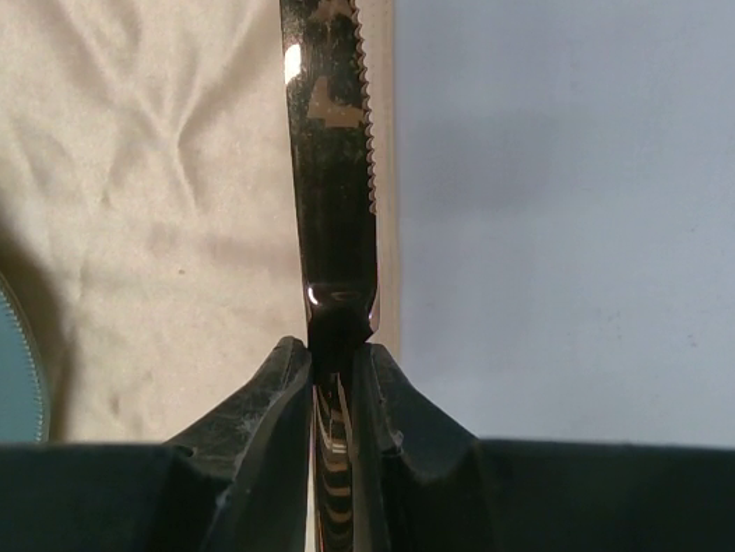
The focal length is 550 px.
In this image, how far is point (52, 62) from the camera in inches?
7.38

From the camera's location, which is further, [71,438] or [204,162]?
[71,438]

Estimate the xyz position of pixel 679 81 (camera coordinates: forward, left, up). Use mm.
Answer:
(204, -114, 71)

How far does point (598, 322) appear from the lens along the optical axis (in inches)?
9.42

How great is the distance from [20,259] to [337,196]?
6.11 inches

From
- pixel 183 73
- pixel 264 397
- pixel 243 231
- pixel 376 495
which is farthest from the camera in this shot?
pixel 243 231

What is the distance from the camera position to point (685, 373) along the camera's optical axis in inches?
9.97

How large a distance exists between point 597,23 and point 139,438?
252 mm

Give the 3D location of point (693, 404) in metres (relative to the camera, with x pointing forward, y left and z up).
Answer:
(0.260, -0.152, -0.060)

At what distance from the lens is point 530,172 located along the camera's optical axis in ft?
0.696

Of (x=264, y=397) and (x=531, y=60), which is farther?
(x=531, y=60)

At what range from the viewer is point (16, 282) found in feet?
0.698

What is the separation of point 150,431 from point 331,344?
0.496 feet

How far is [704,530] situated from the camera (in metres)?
0.031

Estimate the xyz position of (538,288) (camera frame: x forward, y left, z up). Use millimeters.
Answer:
(231, -71, -5)

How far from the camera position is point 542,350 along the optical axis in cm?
24.2

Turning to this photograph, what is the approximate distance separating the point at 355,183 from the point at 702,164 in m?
0.162

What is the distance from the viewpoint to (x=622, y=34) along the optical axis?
0.196 meters

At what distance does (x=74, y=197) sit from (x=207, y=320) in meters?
0.070

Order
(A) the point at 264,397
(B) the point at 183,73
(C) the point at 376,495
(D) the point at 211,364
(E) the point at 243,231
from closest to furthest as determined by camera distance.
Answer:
(C) the point at 376,495, (A) the point at 264,397, (B) the point at 183,73, (E) the point at 243,231, (D) the point at 211,364

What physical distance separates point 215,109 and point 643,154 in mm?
162

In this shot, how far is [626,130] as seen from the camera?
0.687 feet
